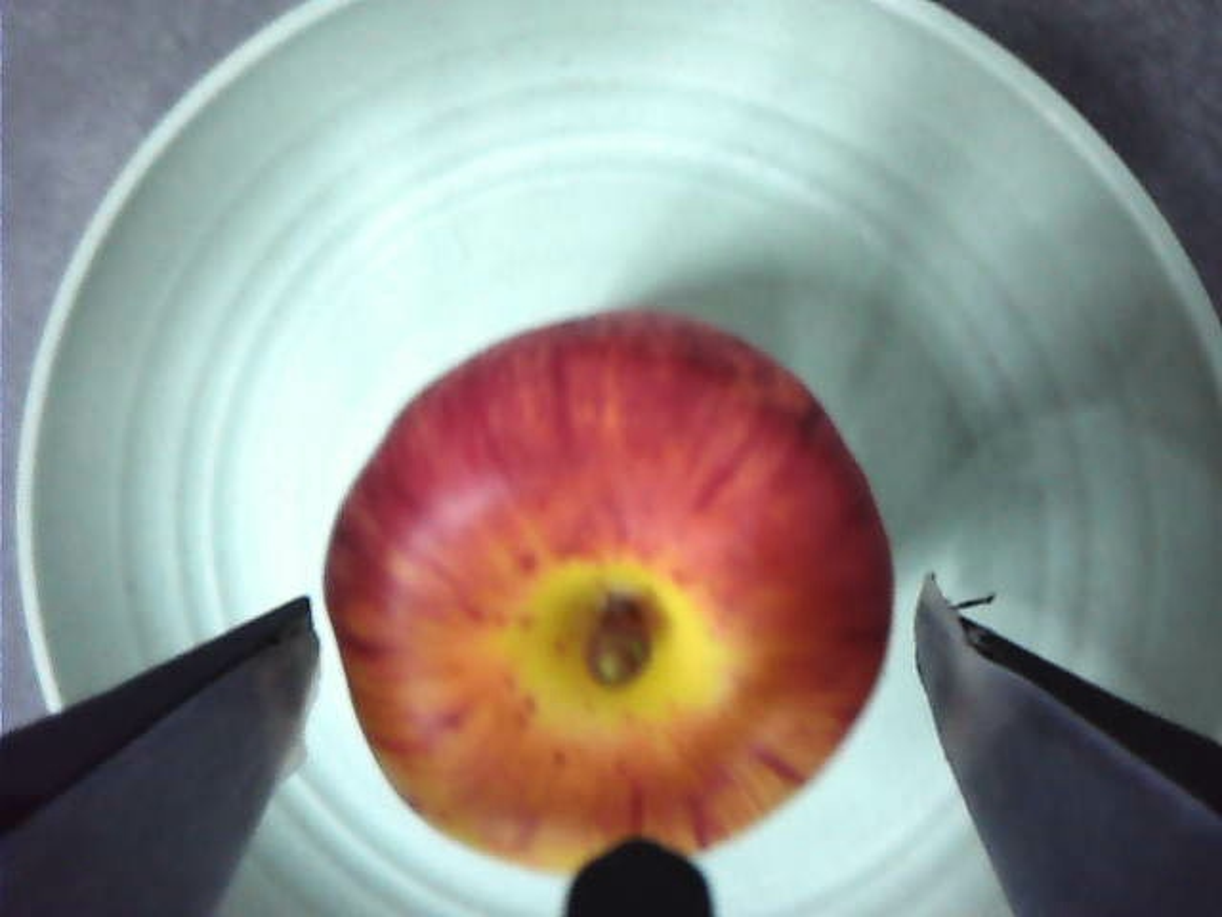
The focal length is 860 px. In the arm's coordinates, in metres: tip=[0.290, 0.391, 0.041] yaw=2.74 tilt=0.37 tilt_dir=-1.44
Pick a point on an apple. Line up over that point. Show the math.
Apple: at (606, 631)
Where the gripper would land: (625, 621)
Offset right in the image ≈ 0.005 m, after correcting for the viewing angle (in raw pixels, the point is left of the landing spot)
Offset up in the image ≈ 0.009 m
Image right, in the arm's axes = (cos(yaw), sin(yaw)) = (cos(2.74), sin(2.74)) = (-0.920, 0.391)
Image up, in the arm's axes = (-sin(yaw), cos(yaw)) = (-0.391, -0.920)
Move = offset right * image right + offset up * image up = 0.005 * (-0.920, 0.391) + 0.009 * (-0.391, -0.920) = (-0.008, -0.006) m
Target = tip + move = (0.290, 0.391) + (-0.008, -0.006) = (0.282, 0.385) m
Length of the move = sqrt((-0.008)^2 + (-0.006)^2) = 0.010 m
Lined up already (within 0.02 m)? 0.010 < 0.02, so yes
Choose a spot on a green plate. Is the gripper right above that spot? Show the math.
Green plate: at (231, 285)
Where the gripper would land: (625, 621)
Offset right in the image ≈ -0.072 m
Offset up in the image ≈ 0.053 m
Image right, in the arm's axes = (cos(yaw), sin(yaw)) = (cos(2.74), sin(2.74)) = (-0.920, 0.391)
Image up, in the arm's axes = (-sin(yaw), cos(yaw)) = (-0.391, -0.920)
Move = offset right * image right + offset up * image up = -0.072 * (-0.920, 0.391) + 0.053 * (-0.391, -0.920) = (0.046, -0.077) m
Target = tip + move = (0.290, 0.391) + (0.046, -0.077) = (0.336, 0.314) m
Length of the move = sqrt(0.046^2 + (-0.077)^2) = 0.090 m
Lined up (within 0.02 m)? 0.090 >= 0.02, so no
